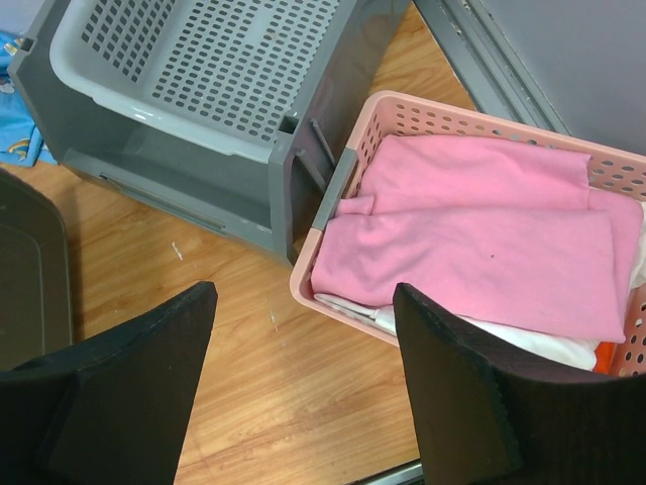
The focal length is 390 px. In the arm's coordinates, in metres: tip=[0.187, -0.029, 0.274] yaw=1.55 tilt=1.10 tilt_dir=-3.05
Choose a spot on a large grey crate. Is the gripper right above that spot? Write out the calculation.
Large grey crate: at (249, 194)
Spot straight below the gripper: (360, 311)
Error right in the picture: about -0.133 m
Error up in the picture: about 0.135 m
Picture right, in the arm's axes = (cos(yaw), sin(yaw)) = (cos(1.55), sin(1.55)) = (0.021, 1.000)
Picture up, in the arm's axes = (-sin(yaw), cos(yaw)) = (-1.000, 0.021)
Move = error right * picture right + error up * picture up = -0.133 * (0.021, 1.000) + 0.135 * (-1.000, 0.021) = (-0.138, -0.130) m
Goal = tip + move = (0.187, -0.029) + (-0.138, -0.130) = (0.049, -0.159) m
Length of the move = sqrt((-0.138)^2 + (-0.130)^2) = 0.190 m
Lined up (within 0.02 m)? 0.190 >= 0.02, so no
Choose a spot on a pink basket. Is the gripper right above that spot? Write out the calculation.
Pink basket: at (391, 113)
Spot straight below the gripper: (360, 311)
Error right in the picture: about 0.032 m
Error up in the picture: about 0.190 m
Picture right, in the arm's axes = (cos(yaw), sin(yaw)) = (cos(1.55), sin(1.55)) = (0.021, 1.000)
Picture up, in the arm's axes = (-sin(yaw), cos(yaw)) = (-1.000, 0.021)
Move = error right * picture right + error up * picture up = 0.032 * (0.021, 1.000) + 0.190 * (-1.000, 0.021) = (-0.189, 0.036) m
Goal = tip + move = (0.187, -0.029) + (-0.189, 0.036) = (-0.002, 0.007) m
Length of the move = sqrt((-0.189)^2 + 0.036^2) = 0.192 m
Lined up (within 0.02 m)? 0.192 >= 0.02, so no
